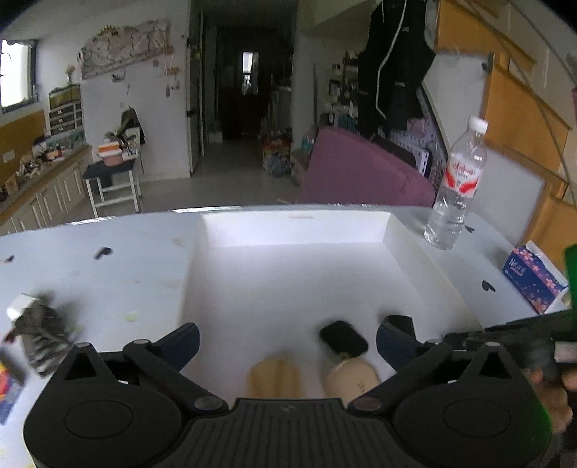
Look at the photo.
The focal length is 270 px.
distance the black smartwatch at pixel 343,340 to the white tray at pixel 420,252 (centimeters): 15.9
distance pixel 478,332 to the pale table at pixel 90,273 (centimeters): 47.0
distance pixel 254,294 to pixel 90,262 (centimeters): 25.7
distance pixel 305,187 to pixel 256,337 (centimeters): 116.6
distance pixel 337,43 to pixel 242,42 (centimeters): 207.8
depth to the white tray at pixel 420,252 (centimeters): 30.9
